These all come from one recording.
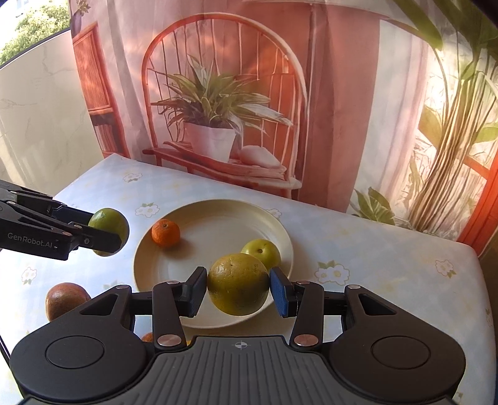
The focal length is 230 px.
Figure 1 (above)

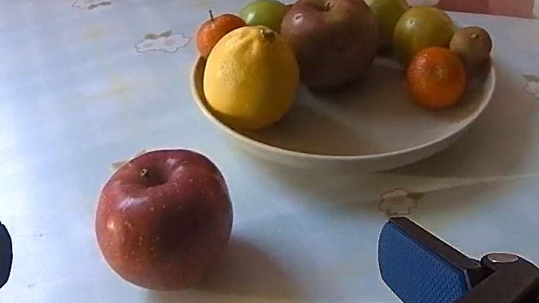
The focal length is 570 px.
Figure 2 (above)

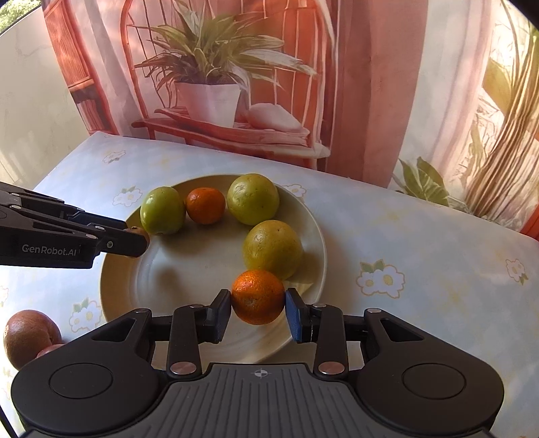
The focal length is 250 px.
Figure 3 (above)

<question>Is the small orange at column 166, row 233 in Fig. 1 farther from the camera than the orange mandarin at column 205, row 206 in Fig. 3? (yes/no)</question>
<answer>Yes.</answer>
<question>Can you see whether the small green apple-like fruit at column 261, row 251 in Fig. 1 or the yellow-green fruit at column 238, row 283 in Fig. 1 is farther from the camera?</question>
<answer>small green apple-like fruit</answer>
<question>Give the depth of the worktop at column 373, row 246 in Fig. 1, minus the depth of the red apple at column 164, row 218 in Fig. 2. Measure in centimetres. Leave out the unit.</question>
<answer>7.1</answer>
